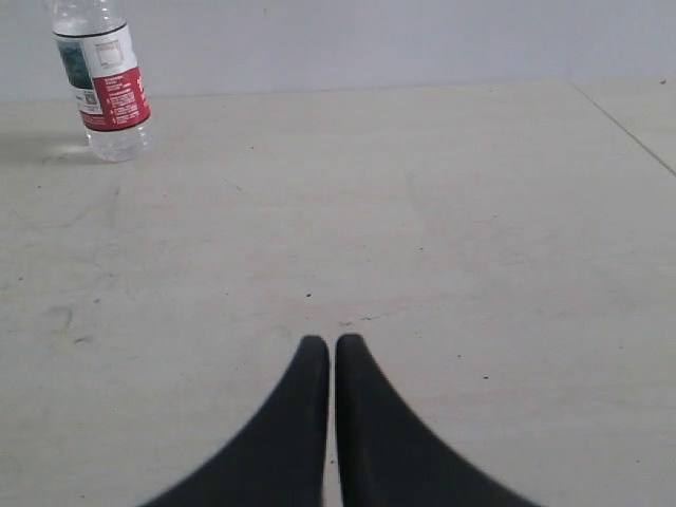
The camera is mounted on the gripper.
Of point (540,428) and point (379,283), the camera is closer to point (540,428).
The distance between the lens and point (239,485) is 2.5 inches.
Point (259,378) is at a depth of 12.2 inches.
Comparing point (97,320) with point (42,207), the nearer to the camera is point (97,320).
